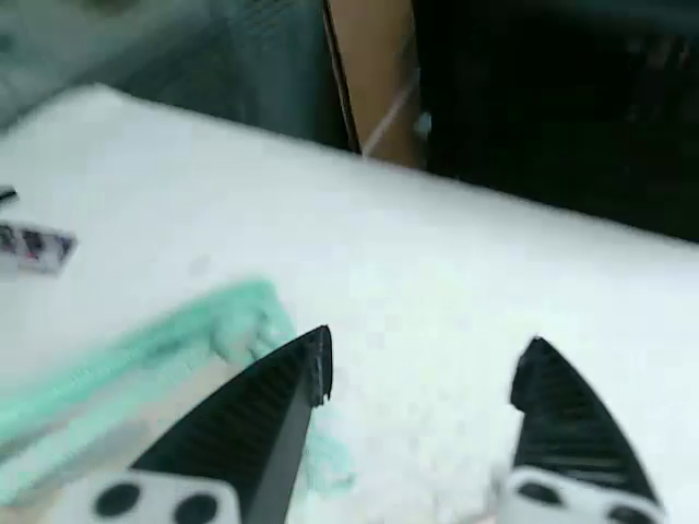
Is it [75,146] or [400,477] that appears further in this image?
[75,146]

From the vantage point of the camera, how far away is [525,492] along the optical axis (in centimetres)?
7.8

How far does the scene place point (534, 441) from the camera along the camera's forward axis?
9.3cm

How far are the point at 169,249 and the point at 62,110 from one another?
0.332 metres

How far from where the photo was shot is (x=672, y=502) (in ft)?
1.002

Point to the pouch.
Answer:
[131,349]

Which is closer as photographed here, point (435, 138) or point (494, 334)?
point (494, 334)

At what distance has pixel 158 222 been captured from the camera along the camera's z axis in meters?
0.504

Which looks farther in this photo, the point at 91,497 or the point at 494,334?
the point at 494,334

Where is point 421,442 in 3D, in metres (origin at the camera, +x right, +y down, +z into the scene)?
(0.041, 0.124, 0.340)

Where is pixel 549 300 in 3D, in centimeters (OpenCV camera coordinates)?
(15.7, 3.2, 41.1)

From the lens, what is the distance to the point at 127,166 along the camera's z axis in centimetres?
56.8

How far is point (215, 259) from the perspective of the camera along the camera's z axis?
465 millimetres

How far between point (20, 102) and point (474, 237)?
2.014 feet

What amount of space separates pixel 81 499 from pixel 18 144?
2.269ft

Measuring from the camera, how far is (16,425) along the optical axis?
36.3 centimetres

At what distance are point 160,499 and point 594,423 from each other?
80 mm

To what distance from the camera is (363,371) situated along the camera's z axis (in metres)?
0.377
